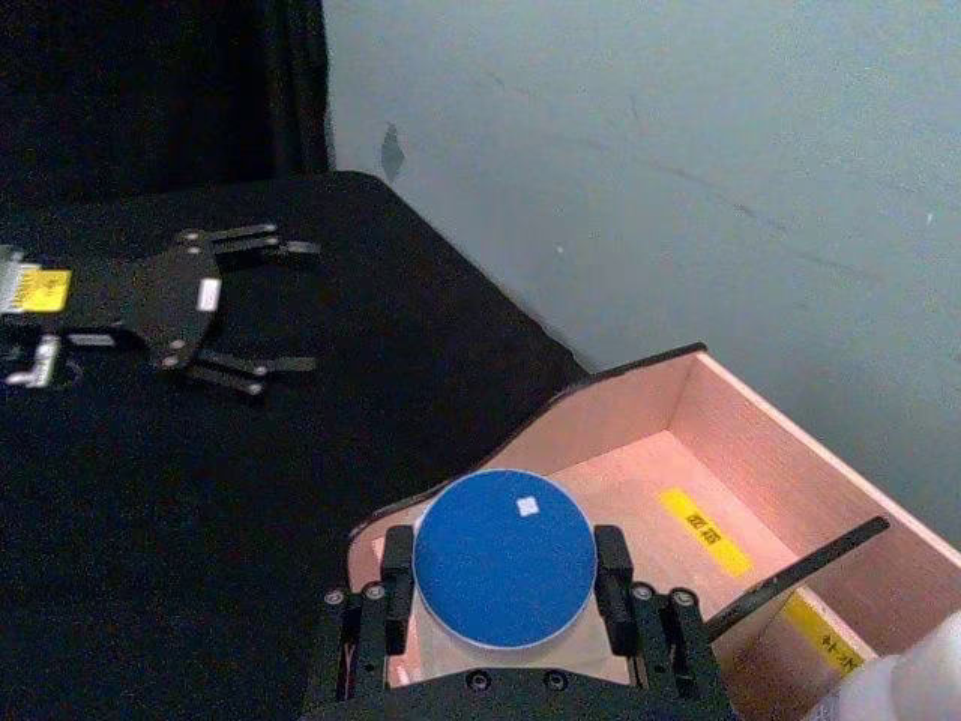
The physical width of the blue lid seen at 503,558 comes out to 2in.
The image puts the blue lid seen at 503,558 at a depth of 6in.
